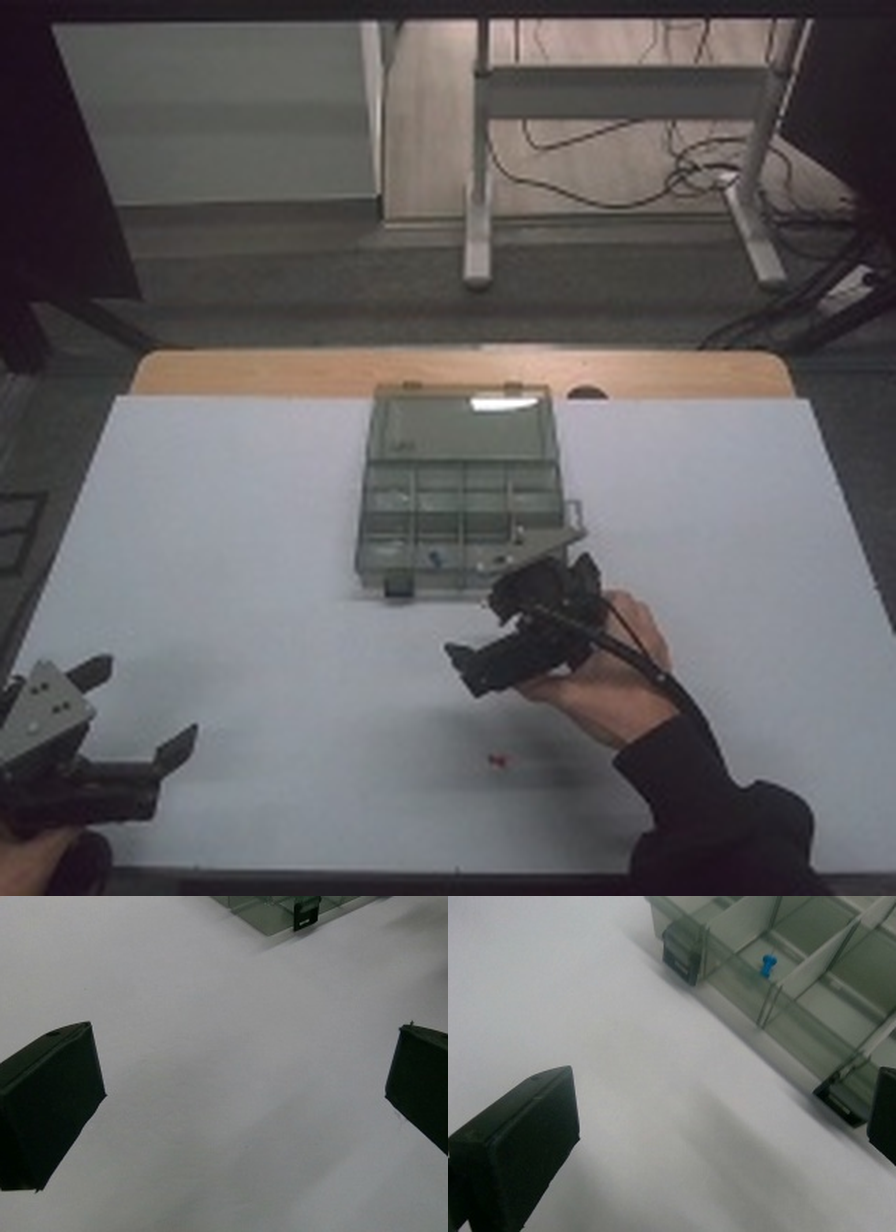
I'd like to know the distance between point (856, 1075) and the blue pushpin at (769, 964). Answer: Around 91mm.
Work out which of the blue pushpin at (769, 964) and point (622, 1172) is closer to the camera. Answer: Point (622, 1172).
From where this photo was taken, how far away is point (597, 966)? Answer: Around 197mm.
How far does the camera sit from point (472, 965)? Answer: Around 202mm.
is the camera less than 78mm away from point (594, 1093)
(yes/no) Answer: No.
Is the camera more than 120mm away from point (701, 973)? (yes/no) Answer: Yes.
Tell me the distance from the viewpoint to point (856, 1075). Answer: Around 125mm.
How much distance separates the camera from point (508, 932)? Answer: Around 212mm.
